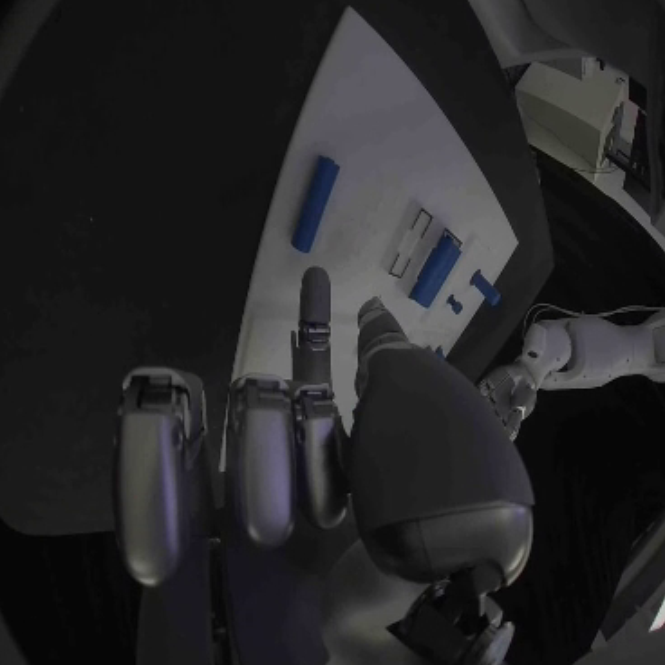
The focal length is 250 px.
1. Quick one: depth of the bar at (315, 203) in cm? Answer in a sentence.
From the viewpoint of this photo, the bar at (315, 203) is 14.2 cm away.
2. How much larger is the depth of the surface at (537, 273) than that of the surface at (149, 167) in cm? Answer in a sentence.
The depth gap between the surface at (149, 167) and the farther surface at (537, 273) is 37.3 cm.
3. Kindly provide the distance between the surface at (279, 344) and the bar at (315, 203). Use cm. Answer in a sentence.
The direct distance between the surface at (279, 344) and the bar at (315, 203) works out to 9.5 cm.
4. What's the camera depth reading for the surface at (317, 194) in cm? Tell me briefly.
The surface at (317, 194) is at a depth of 14.0 cm.
5. Depth of the surface at (223, 364) minus depth of the surface at (187, 163) in cm? Answer in a sentence.
How much farther the surface at (223, 364) is than the surface at (187, 163) from the camera: 8.8 cm.
6. What's the straight distance from the surface at (537, 273) over to the surface at (223, 364) in cm? Answer in a sentence.
As the crow flies, the surface at (537, 273) to the surface at (223, 364) is 68.3 cm.
7. The surface at (510, 414) or the surface at (279, 344): which one is nearer the camera? Answer in a sentence.
Looking at the surface at (510, 414) and the surface at (279, 344), what sits nearer the lens is the surface at (279, 344).
8. Could you work out the distance between the surface at (149, 167) and the surface at (317, 194) in cm? Answer in a sentence.
The real-world distance between the surface at (149, 167) and the surface at (317, 194) is approximately 9.9 cm.
